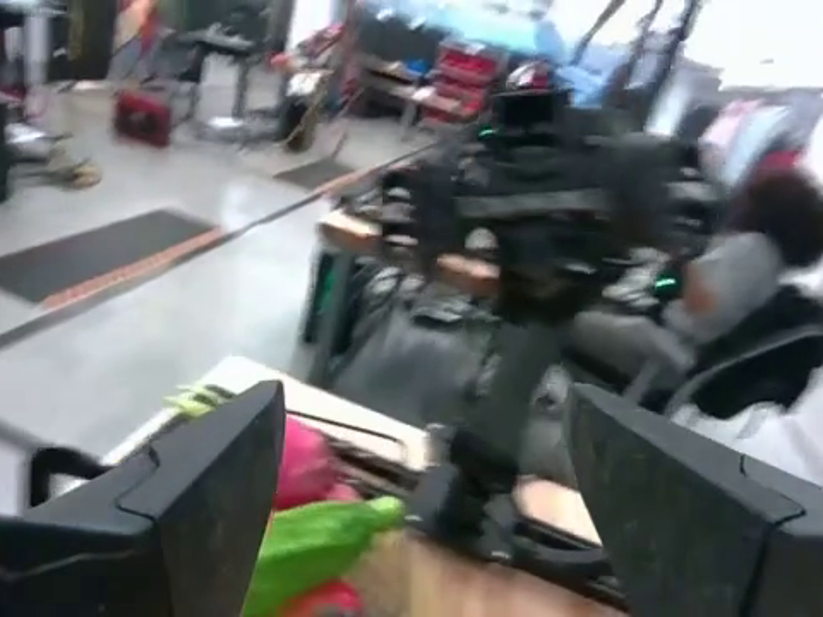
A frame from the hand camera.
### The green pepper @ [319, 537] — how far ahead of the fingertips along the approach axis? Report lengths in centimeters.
Still 26.5 centimeters.

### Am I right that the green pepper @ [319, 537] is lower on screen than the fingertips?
Yes.

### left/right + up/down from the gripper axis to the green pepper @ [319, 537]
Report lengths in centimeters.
In the gripper's own frame, pointing the fingers straight at the green pepper @ [319, 537] calls for a shift of 6.5 centimeters to the left and 27.1 centimeters down.

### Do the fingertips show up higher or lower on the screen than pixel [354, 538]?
In the image, the fingertips appear higher than pixel [354, 538].

